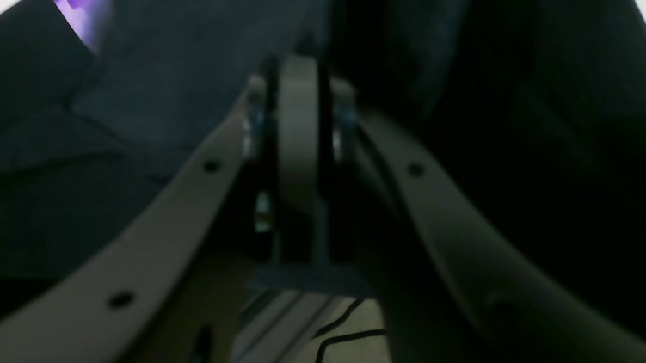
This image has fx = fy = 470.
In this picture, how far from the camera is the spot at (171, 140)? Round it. The spot at (171, 140) appears at a camera distance of 22 cm.
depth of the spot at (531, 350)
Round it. The distance from the camera to the spot at (531, 350) is 5 cm.
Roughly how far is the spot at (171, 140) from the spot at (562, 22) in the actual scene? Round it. The Euclidean distance from the spot at (171, 140) to the spot at (562, 22) measures 17 cm.
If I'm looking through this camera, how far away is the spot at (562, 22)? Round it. From the look of it, the spot at (562, 22) is 13 cm from the camera.
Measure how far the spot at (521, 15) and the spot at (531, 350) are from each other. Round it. The segment joining the spot at (521, 15) and the spot at (531, 350) has a length of 11 cm.
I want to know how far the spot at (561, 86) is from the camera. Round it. The spot at (561, 86) appears at a camera distance of 14 cm.
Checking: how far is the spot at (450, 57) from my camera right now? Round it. From the look of it, the spot at (450, 57) is 15 cm from the camera.
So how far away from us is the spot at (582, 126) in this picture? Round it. The photo places the spot at (582, 126) at a depth of 14 cm.
